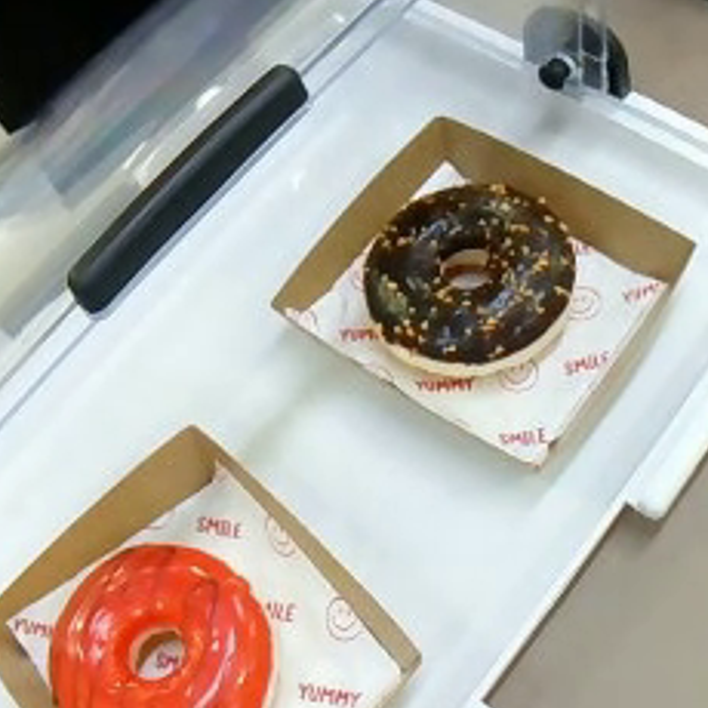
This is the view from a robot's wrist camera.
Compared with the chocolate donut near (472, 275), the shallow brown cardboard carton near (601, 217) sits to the right in the photo.
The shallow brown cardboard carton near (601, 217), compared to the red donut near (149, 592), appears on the right side in the image.
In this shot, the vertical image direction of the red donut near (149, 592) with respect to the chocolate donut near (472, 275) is down.
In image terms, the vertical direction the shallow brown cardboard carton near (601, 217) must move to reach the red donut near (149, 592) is down.
